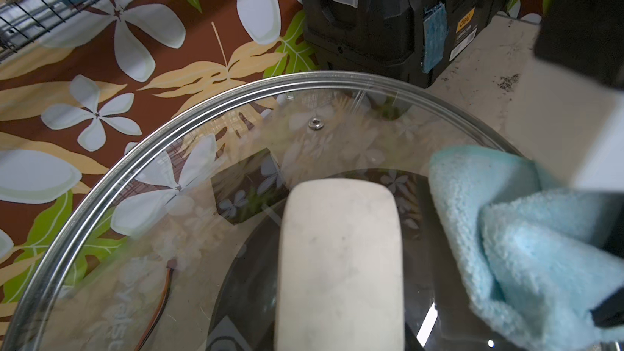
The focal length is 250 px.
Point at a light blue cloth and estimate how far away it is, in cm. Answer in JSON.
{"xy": [527, 231], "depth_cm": 10.5}
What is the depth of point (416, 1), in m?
0.31
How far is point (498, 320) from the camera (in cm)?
9.9
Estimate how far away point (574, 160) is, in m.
0.07
